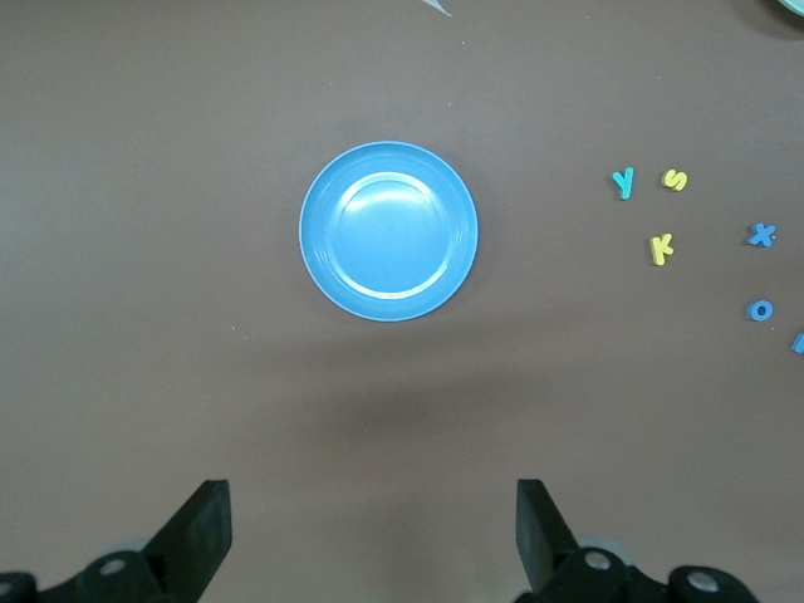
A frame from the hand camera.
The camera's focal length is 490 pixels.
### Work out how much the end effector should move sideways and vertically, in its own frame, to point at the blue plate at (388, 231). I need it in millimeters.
Left 10 mm and up 113 mm.

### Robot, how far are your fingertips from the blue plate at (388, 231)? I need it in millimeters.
415 mm.

